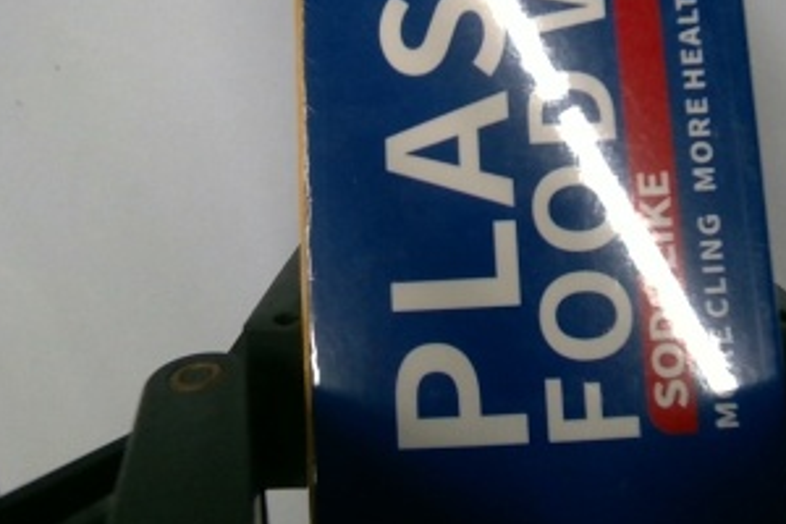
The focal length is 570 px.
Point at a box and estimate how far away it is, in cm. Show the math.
Pixel: (546, 373)
Edge pixels: (304, 228), (763, 222)
Size in pixels = √((763 - 304)² + (228 - 222)²) = 459 px
Real size ≈ 5.6 cm
Depth = focal length × real size / size in pixels = 570 × 5.6 / 459 = 7.0 cm
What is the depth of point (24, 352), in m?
0.14
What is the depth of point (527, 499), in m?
0.07
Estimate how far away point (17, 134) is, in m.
0.14
